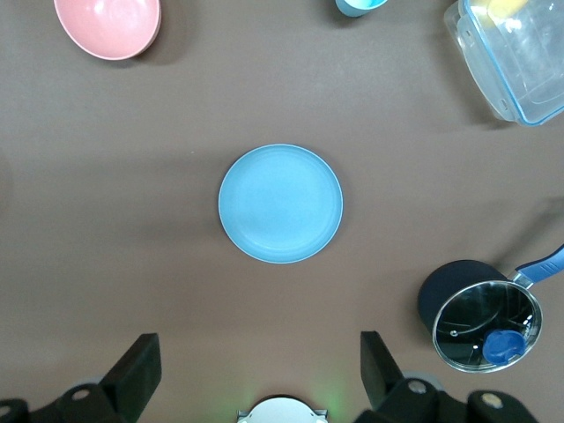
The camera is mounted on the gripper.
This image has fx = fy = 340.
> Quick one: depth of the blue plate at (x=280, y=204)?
Roughly 0.575 m.
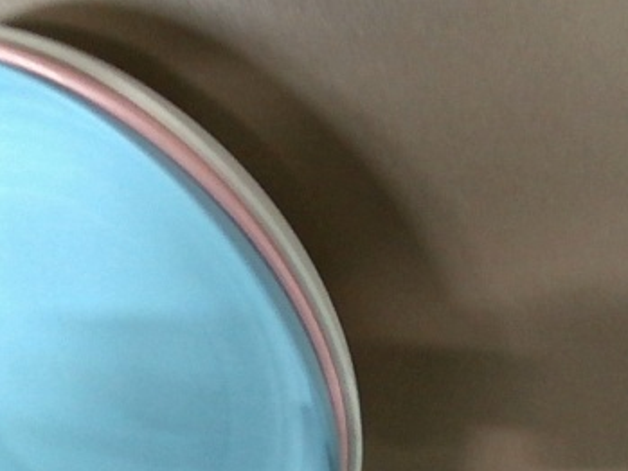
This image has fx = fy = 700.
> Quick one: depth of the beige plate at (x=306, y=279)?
Roughly 0.151 m.
